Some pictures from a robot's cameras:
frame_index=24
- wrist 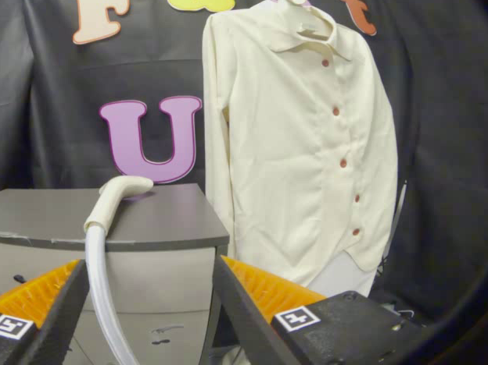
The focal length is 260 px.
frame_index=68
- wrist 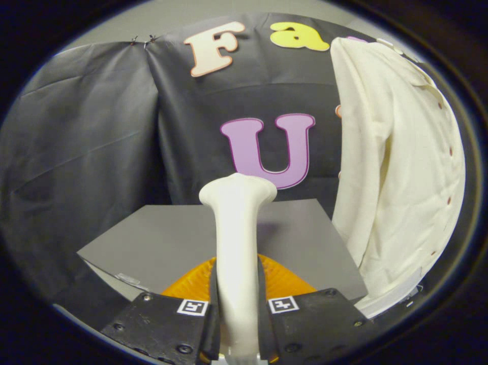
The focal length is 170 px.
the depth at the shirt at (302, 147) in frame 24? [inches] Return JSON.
{"value_in": 16.2}

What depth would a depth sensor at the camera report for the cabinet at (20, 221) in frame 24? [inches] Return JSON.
{"value_in": 11.8}

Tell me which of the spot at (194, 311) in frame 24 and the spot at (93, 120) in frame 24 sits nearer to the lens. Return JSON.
{"value": "spot at (194, 311) in frame 24"}

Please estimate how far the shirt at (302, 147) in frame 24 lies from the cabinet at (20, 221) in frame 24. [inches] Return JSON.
{"value_in": 19.3}

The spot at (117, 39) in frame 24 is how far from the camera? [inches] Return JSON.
{"value_in": 23.4}

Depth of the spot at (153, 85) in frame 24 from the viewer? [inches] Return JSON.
{"value_in": 26.3}

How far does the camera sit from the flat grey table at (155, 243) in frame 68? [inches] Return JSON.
{"value_in": 10.9}

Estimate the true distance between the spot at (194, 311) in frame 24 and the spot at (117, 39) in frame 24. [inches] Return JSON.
{"value_in": 33.0}

